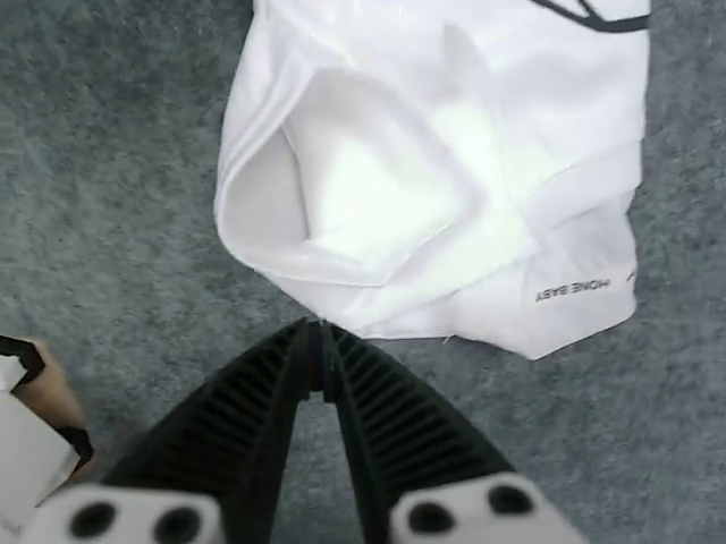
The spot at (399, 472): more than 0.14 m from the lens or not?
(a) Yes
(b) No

b

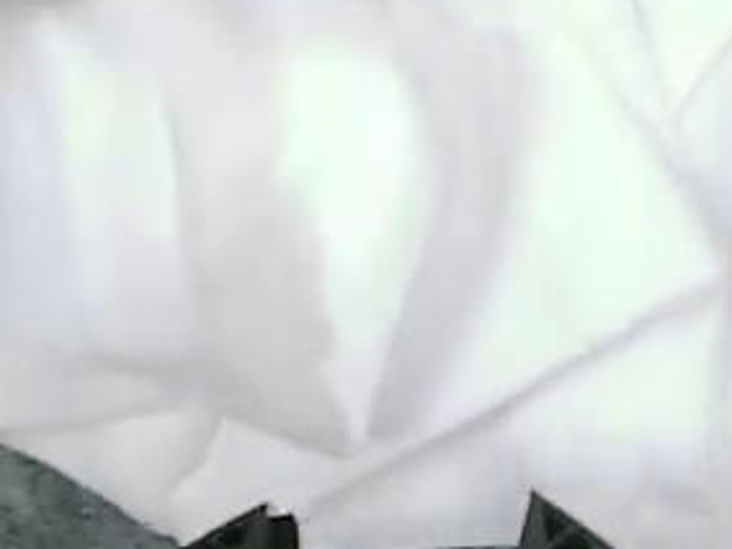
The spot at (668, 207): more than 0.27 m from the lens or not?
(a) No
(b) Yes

a

